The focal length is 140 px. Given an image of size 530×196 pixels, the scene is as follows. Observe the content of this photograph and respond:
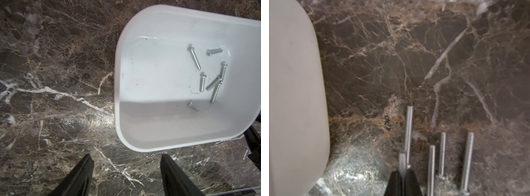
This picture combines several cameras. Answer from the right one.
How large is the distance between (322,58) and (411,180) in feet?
0.34

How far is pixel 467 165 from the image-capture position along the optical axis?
103 millimetres

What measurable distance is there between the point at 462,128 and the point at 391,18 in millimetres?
93

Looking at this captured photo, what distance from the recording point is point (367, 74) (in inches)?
4.31

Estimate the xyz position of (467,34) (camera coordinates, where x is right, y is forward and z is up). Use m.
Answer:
(0.049, 0.102, 0.043)

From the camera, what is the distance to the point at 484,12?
100 mm

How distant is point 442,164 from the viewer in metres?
0.11

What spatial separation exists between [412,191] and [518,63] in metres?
0.11

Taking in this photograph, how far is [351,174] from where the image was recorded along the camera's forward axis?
11.5 centimetres

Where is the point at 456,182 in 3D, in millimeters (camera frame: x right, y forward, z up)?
(44, 109, -61)

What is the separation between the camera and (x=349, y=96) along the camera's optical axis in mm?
111

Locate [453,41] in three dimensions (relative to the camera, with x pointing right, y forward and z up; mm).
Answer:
(40, 103, 38)

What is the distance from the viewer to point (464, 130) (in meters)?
0.11

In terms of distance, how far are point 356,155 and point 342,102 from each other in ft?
0.13

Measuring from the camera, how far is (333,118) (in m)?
0.11

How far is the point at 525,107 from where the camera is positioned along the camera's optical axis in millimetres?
102

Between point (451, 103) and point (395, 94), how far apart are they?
4.3cm

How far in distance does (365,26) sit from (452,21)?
6.4cm
